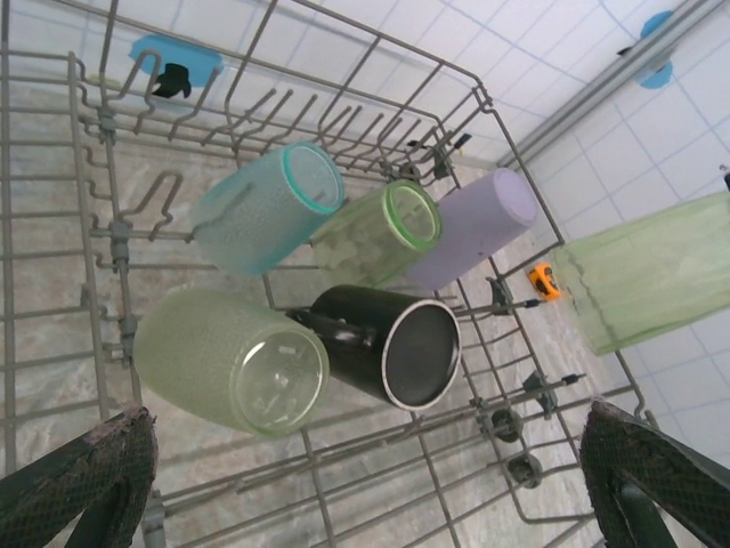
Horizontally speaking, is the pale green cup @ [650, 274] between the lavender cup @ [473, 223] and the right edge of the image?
yes
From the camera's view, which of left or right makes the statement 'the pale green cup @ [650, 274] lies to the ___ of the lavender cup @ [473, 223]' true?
right
